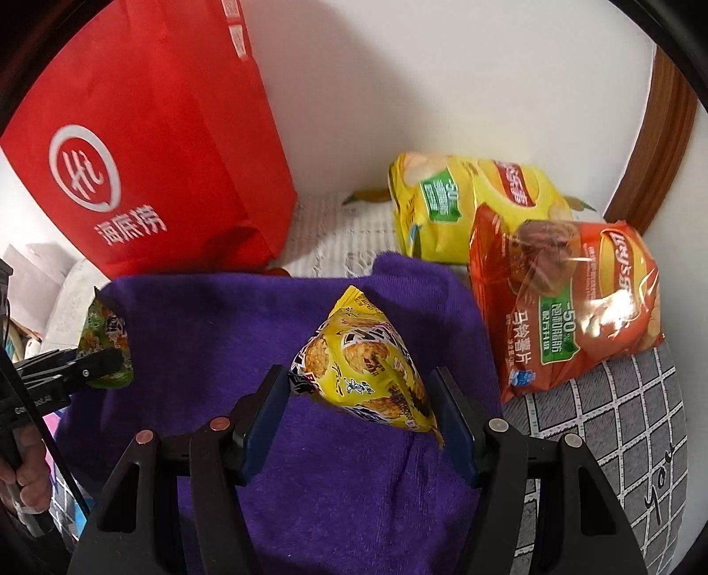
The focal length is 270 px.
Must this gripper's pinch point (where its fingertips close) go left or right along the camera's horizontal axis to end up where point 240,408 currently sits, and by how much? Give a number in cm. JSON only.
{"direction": "left", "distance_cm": 4.0}

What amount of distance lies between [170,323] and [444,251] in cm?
23.1

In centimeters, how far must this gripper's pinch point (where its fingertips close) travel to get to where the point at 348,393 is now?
3.5

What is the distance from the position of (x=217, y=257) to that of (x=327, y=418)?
0.14 m

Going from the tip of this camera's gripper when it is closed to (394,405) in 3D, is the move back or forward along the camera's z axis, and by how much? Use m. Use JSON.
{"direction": "back", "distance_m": 0.035}

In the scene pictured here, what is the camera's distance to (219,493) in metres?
0.04

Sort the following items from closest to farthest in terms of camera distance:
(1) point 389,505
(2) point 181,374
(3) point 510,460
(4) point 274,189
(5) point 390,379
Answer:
(3) point 510,460 < (5) point 390,379 < (1) point 389,505 < (2) point 181,374 < (4) point 274,189

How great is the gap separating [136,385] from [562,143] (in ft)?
1.66

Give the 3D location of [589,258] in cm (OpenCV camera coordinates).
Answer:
(14.3, -2.7, 12.4)

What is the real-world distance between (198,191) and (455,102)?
23.3cm

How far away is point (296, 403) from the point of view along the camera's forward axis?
0.16 meters

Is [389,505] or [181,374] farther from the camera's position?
[181,374]

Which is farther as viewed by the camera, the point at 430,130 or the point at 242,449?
the point at 430,130

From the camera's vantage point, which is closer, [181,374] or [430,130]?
[181,374]

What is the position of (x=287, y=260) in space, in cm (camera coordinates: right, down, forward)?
(-6.3, -3.6, 23.1)

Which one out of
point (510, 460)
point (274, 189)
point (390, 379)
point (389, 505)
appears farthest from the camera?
point (274, 189)

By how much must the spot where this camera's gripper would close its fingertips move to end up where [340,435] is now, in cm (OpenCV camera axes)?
(-1.2, 4.2, 1.6)

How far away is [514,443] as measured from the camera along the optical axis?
0.201ft

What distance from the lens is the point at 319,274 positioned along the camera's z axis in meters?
0.22

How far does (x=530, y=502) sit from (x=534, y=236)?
0.534 feet

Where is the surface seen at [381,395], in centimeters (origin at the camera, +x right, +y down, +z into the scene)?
(0.8, 3.3, 9.2)

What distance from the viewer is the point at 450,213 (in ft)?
0.58

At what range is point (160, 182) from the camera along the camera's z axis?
0.12 metres

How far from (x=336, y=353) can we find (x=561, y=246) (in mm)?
141

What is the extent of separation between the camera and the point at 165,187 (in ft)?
0.42

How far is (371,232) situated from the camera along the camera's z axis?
239 mm

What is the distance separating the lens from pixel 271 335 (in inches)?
7.23
